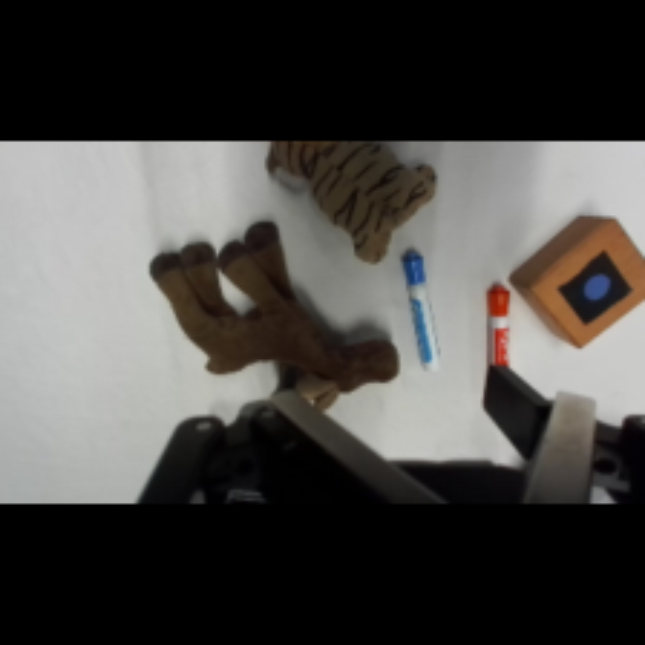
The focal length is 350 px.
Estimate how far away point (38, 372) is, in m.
0.37
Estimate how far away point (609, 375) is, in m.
0.38
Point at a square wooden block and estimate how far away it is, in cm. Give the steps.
Position in the image: (591, 274)
Opposite edges: (553, 239), (620, 319)
Span in pixels = √((620 - 553)² + (319 - 239)²) = 104 px
Physical span ≈ 9.1 cm
Distance from the camera = focal length · physical span / span in pixels = 350 · 9.1 / 104 = 30.6 cm
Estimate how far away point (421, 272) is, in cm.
32.9
